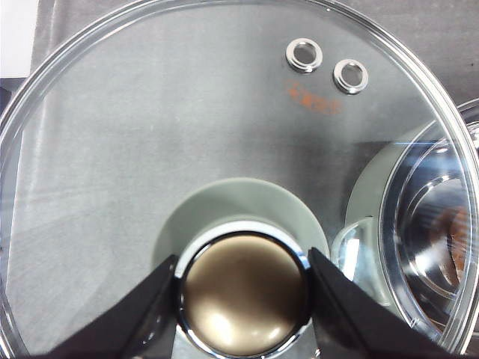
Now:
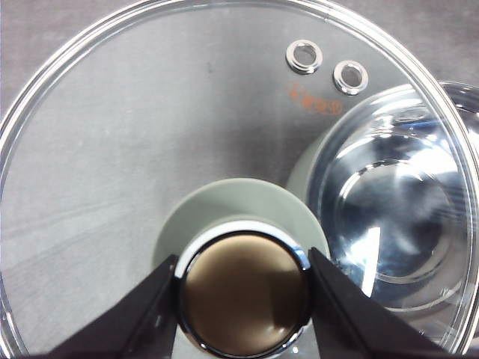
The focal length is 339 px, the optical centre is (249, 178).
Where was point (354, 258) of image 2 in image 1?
[418, 272]
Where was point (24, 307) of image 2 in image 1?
[87, 276]
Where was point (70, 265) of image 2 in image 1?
[133, 242]
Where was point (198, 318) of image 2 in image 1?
moved
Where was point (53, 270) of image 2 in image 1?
[117, 245]
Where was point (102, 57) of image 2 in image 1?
[179, 46]
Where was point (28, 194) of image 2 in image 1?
[101, 171]
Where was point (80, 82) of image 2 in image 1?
[157, 69]
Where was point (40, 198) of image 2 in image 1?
[111, 176]
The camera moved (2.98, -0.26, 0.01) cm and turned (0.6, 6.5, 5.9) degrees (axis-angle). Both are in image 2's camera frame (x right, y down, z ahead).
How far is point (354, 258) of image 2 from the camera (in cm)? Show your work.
Same point in image 1: (418, 272)
Lens distortion: small
Without the rotation = (418, 272) rotated by (-0.6, -6.5, -5.9) degrees = (381, 256)
Disparity in x = 381 - 354 = 27 px
Pixels from centre = 381 - 249 = 132 px
Depth = (focal length × move right - pixels from centre × move ahead) / disparity = (339 × 2.98 - 132 × 0.01) / 27 = (1010.22 - 1.32) / 27 = 1008.9 / 27 = 37.4 cm
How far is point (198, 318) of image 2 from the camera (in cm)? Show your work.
Same point in image 1: it moved, so can't triangulate
Depth ≈ 9.9 cm
